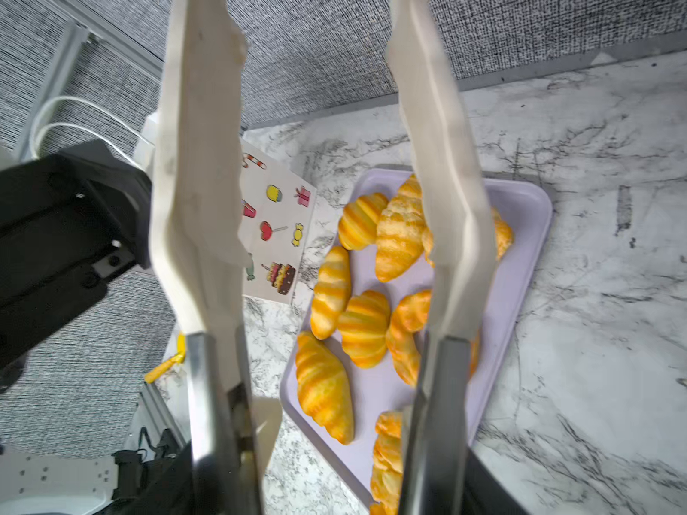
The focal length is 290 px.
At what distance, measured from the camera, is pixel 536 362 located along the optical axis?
0.938 ft

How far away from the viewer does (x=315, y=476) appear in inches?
15.83

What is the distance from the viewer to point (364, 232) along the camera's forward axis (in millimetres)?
407

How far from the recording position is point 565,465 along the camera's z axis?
10.16 inches

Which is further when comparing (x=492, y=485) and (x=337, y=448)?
(x=337, y=448)

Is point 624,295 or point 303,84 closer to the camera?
point 624,295

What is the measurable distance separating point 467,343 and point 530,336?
281 mm

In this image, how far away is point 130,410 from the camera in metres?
0.795

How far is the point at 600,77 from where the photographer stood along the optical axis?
1.017ft

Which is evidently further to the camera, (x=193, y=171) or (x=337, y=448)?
(x=337, y=448)

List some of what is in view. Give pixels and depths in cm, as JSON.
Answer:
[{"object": "white paper bag", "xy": [277, 223], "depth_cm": 48.0}]

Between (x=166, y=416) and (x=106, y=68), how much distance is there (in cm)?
77.7

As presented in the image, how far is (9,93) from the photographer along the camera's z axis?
52.5 cm

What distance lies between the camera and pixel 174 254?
0.060 m

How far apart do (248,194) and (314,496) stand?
0.410 metres

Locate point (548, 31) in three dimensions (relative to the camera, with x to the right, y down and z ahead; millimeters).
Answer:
(235, -245, 337)

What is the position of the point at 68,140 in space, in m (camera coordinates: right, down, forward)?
(-0.611, -0.244, 0.598)

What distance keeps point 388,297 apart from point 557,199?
21.2 cm
